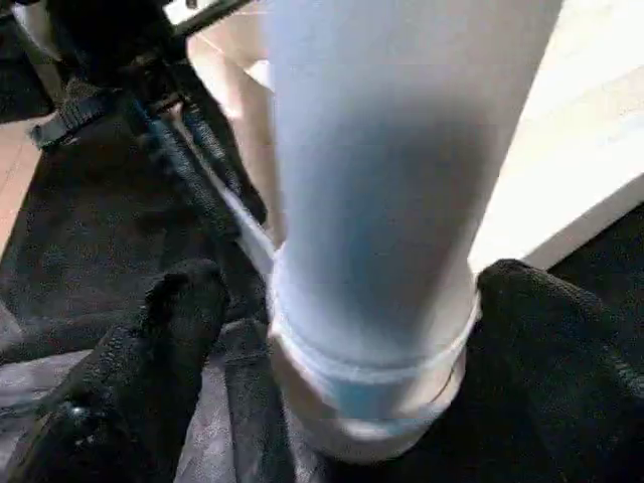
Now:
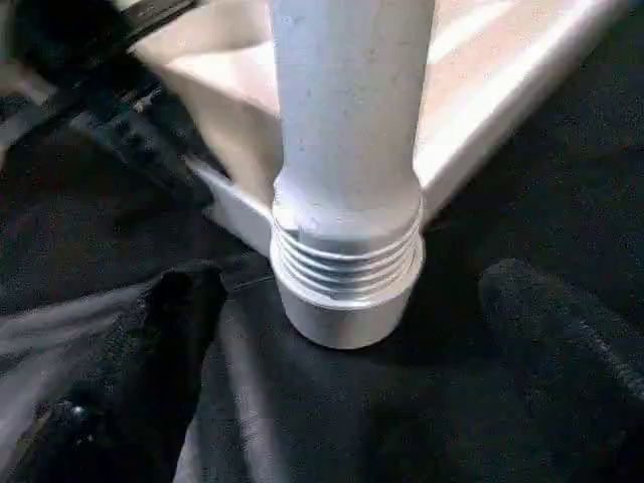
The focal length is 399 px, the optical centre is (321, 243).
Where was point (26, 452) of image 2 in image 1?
on the gripper
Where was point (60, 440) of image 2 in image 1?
on the gripper
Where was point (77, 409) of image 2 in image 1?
on the gripper
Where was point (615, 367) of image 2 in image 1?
on the gripper
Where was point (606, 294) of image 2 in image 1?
out of view
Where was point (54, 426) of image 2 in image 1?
on the gripper
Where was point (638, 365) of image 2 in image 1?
on the gripper
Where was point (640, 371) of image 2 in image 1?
on the gripper
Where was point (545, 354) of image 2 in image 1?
on the gripper
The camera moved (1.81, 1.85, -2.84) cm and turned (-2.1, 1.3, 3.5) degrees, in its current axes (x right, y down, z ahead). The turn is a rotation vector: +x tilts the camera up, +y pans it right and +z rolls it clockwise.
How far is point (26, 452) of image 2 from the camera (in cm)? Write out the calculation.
In image 1: it moves with the camera, so can't triangulate
Depth ≈ 5.1 cm
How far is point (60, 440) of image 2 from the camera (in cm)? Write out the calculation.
In image 1: it moves with the camera, so can't triangulate
Depth ≈ 5.2 cm
